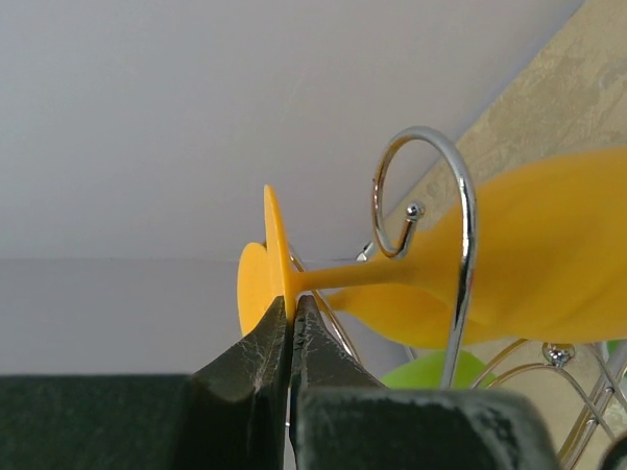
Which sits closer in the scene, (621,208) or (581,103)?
(621,208)

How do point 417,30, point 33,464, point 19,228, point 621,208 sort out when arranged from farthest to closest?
point 19,228, point 417,30, point 621,208, point 33,464

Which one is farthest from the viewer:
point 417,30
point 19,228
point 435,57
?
point 19,228

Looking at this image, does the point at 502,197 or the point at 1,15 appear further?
the point at 1,15

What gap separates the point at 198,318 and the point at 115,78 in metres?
0.315

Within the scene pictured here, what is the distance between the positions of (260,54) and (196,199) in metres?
0.203

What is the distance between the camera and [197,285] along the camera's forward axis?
1.889 feet

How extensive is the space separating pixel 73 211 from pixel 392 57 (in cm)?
38.8

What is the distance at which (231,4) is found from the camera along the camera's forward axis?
330 mm

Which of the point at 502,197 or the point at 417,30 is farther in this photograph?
the point at 417,30

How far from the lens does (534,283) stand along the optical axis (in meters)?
0.144

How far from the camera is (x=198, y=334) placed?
21.01 inches

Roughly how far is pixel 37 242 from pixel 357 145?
1.317ft

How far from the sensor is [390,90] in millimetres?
444

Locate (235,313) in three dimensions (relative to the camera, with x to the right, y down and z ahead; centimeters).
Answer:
(-11.1, 11.0, 57.5)

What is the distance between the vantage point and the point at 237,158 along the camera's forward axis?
0.469 meters

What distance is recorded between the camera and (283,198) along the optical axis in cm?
54.9

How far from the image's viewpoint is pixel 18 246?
1.566 ft

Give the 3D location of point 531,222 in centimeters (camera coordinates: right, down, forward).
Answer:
(8.0, -0.5, 14.6)

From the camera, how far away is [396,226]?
62.7 cm

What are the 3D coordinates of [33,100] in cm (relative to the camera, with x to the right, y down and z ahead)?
(-24.1, -11.6, 34.9)

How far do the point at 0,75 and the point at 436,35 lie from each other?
1.275 feet

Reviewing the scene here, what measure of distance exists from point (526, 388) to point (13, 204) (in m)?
0.588
